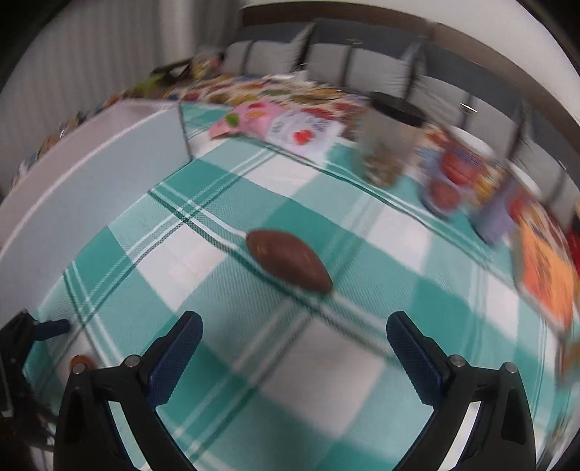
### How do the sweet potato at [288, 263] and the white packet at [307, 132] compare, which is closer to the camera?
The sweet potato is in front.

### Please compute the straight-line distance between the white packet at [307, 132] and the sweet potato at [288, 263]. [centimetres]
Estimated: 23.8 centimetres.

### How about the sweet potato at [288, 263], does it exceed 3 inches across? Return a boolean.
false

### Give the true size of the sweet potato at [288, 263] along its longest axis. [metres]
I'd say 0.083 metres.

